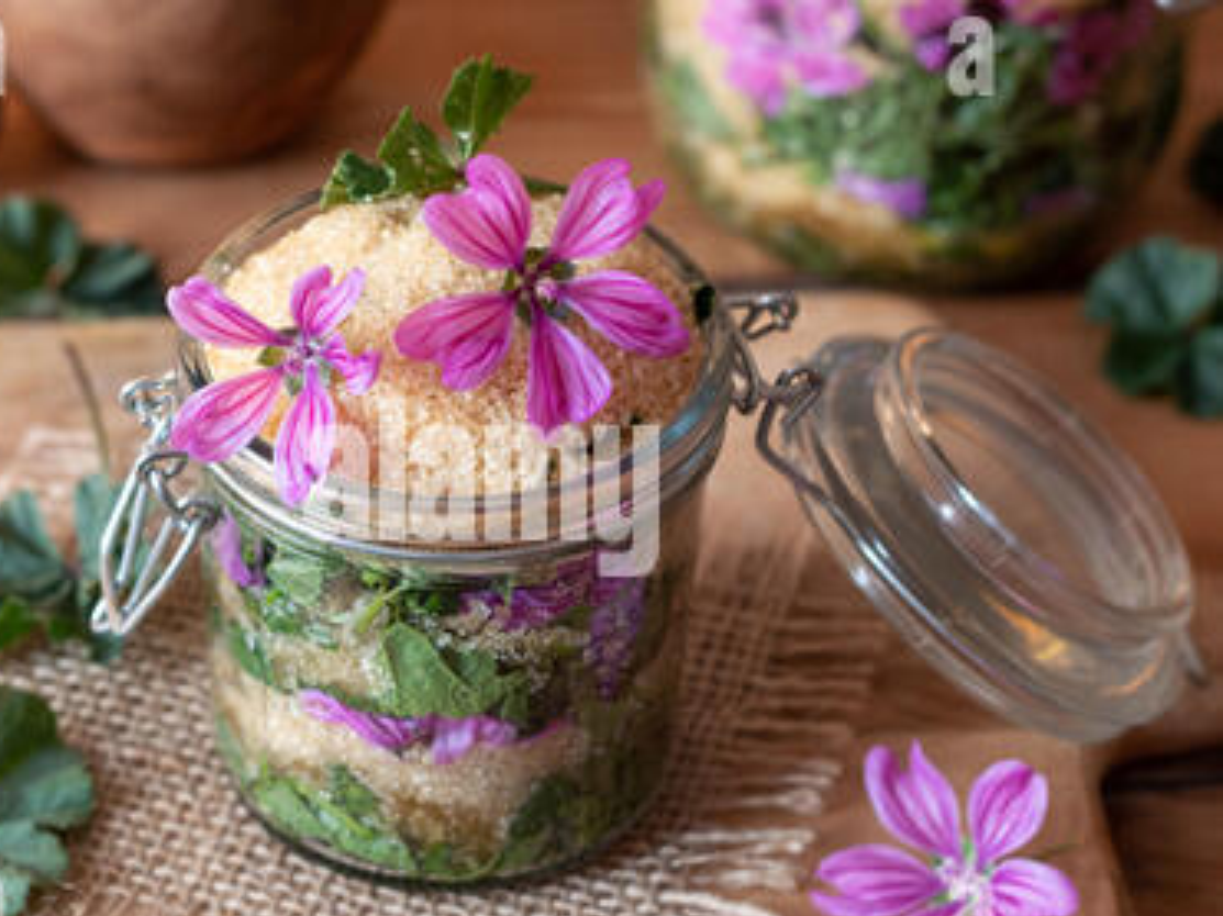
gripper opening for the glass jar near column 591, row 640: 10cm.
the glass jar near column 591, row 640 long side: 18cm.
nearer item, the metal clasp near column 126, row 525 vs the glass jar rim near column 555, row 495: The glass jar rim.
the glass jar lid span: 9cm.
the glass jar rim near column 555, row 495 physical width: 9cm.
